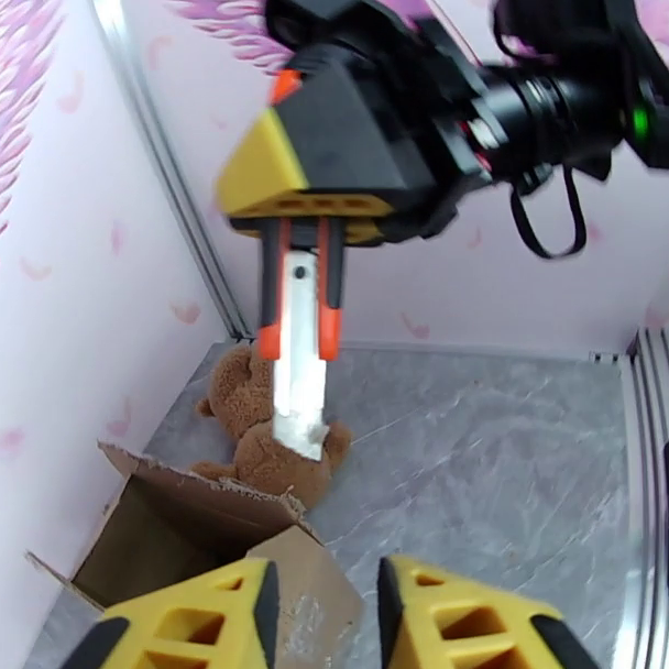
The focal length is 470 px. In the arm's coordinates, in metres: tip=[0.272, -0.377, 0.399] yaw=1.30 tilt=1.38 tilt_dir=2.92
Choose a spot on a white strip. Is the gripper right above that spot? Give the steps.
White strip: at (302, 403)
Spot straight below the gripper: below the image
Offset right in the image ≈ -0.020 m
Offset up in the image ≈ 0.081 m
Image right, in the arm's axes = (cos(yaw), sin(yaw)) = (cos(1.30), sin(1.30)) = (0.267, 0.964)
Image up, in the arm's axes = (-sin(yaw), cos(yaw)) = (-0.964, 0.267)
Move = offset right × image right + offset up × image up = -0.020 × (0.267, 0.964) + 0.081 × (-0.964, 0.267) = (-0.083, 0.002) m
New position = tip + move = (0.272, -0.377) + (-0.083, 0.002) = (0.189, -0.375) m
Distance to move = √((-0.083)² + 0.002²) = 0.083 m
Lined up (within 0.02 m)? 0.083 ≥ 0.02, so no
